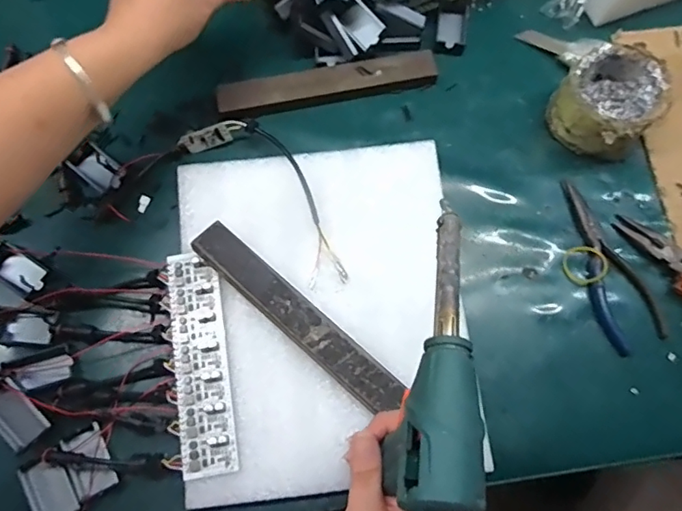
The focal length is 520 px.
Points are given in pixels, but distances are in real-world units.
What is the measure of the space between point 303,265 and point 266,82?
0.604 ft

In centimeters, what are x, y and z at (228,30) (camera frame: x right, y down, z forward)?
(-11.0, -21.9, 50.3)

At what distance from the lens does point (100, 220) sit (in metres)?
0.457

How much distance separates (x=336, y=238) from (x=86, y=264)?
221mm

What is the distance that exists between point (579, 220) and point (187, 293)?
0.345 metres

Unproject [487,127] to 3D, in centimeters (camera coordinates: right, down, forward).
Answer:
(14.0, -12.4, 49.7)

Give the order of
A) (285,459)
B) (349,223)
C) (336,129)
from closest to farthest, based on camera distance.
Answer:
1. (285,459)
2. (349,223)
3. (336,129)

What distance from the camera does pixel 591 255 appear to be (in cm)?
44.7

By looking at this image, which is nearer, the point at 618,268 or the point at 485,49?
the point at 618,268

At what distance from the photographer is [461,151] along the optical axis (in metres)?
0.490

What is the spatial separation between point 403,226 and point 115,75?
251 millimetres

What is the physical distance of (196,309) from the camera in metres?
0.419

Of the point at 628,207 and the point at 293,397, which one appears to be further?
the point at 628,207

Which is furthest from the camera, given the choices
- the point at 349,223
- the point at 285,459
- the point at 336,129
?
the point at 336,129

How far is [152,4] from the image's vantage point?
0.375m

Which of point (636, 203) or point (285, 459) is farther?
point (636, 203)

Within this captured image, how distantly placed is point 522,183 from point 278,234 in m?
0.232

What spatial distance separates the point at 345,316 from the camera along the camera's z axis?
422 millimetres

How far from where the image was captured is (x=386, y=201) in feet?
1.452

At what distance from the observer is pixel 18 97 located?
1.105ft

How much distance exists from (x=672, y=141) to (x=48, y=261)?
576 mm

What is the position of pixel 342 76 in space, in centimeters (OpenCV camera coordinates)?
(0.2, -17.1, 49.3)

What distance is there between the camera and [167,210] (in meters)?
0.459
